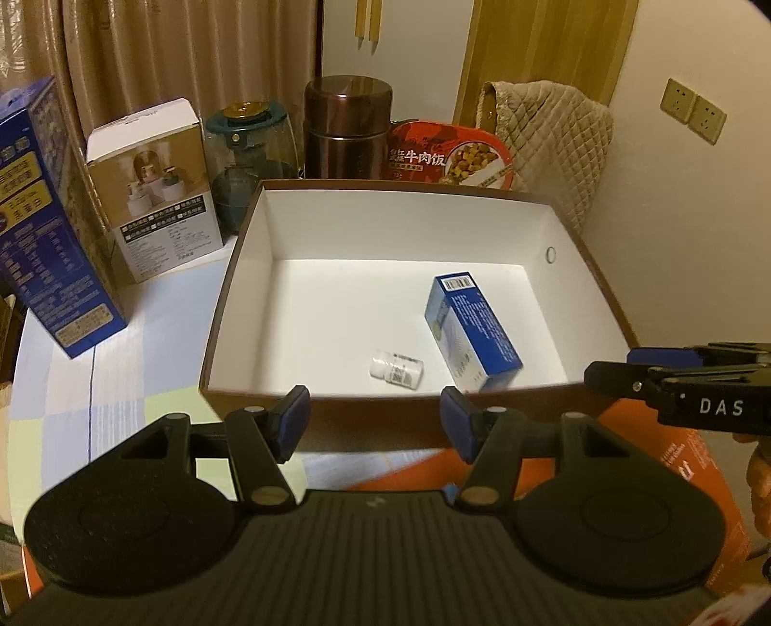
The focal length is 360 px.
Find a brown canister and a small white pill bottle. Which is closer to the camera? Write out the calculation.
Brown canister: at (346, 109), depth ≈ 36.8 cm
Small white pill bottle: at (400, 370), depth ≈ 32.6 cm
Compare the depths: 32.6 < 36.8
Closer: small white pill bottle
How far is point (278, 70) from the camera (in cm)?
109.4
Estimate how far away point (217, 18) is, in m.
0.795
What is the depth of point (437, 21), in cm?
50.6
